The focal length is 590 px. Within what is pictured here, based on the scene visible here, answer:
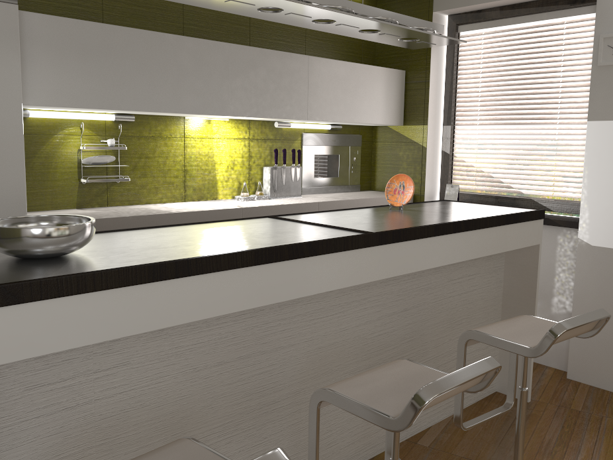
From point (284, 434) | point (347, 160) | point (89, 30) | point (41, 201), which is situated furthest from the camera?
point (347, 160)

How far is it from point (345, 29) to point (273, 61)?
120 centimetres

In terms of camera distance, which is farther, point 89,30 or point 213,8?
point 89,30

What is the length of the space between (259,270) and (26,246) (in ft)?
2.29

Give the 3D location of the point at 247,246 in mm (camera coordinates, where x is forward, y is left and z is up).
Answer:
(1975, 199, -57)

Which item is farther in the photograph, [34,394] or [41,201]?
[41,201]

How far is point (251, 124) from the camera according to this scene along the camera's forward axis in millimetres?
4092

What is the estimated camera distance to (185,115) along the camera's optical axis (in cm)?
348

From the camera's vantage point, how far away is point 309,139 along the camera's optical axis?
14.6ft

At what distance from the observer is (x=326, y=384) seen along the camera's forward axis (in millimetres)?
2533

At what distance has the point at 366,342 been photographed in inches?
106

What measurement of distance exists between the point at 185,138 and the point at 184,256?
211 centimetres

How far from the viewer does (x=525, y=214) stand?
315cm

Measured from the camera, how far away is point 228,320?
213 centimetres

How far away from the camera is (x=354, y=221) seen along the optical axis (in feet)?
8.74

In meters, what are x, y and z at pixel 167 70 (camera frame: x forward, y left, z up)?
(3.24, 0.77, 0.88)

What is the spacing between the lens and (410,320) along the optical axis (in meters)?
2.90

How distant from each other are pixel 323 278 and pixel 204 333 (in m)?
0.47

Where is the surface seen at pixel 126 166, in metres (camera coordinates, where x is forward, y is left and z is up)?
(3.49, 1.08, 0.38)

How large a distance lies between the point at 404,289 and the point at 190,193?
166 centimetres

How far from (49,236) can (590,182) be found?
10.4ft

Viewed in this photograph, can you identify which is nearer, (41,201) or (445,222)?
(445,222)

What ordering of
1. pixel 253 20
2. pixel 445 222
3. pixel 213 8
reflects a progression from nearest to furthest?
1. pixel 213 8
2. pixel 445 222
3. pixel 253 20
